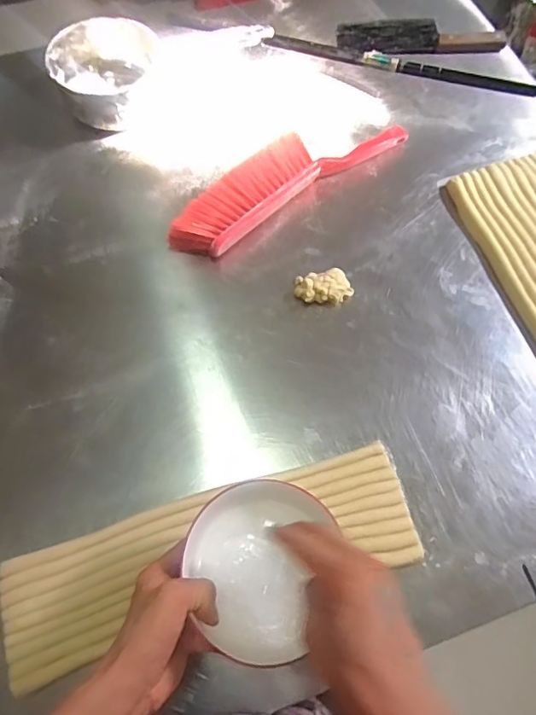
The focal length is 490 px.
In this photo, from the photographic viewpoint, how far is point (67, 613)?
497 mm

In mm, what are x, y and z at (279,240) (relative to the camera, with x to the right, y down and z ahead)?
(17, -170, 704)

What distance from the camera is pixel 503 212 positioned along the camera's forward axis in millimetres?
701

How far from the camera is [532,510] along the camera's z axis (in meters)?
0.551

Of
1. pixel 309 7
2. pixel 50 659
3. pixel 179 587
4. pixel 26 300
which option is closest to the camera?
pixel 179 587

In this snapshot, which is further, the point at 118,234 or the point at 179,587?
the point at 118,234

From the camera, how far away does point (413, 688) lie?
0.276m

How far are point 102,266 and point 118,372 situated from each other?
169 mm

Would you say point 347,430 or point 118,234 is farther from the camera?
point 118,234

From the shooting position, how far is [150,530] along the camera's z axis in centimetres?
53.3

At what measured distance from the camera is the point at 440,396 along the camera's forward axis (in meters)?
0.609

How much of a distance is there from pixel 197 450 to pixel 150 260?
0.927ft

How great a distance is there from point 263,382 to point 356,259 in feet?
0.751

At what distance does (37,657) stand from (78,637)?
0.127 feet

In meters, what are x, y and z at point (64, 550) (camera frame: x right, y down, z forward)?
(-0.215, 0.204, 0.515)

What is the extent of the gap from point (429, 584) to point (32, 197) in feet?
2.472

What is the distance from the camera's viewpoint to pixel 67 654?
48.6cm

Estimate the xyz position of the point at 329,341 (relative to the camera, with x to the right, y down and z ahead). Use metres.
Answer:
(0.080, -0.021, 0.637)

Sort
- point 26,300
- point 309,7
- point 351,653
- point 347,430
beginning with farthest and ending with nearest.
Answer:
point 309,7 > point 26,300 > point 347,430 > point 351,653

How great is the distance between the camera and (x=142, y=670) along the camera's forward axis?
338mm

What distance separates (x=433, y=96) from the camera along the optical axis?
32.31 inches

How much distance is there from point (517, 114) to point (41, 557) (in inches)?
37.33

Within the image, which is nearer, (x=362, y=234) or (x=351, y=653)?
(x=351, y=653)
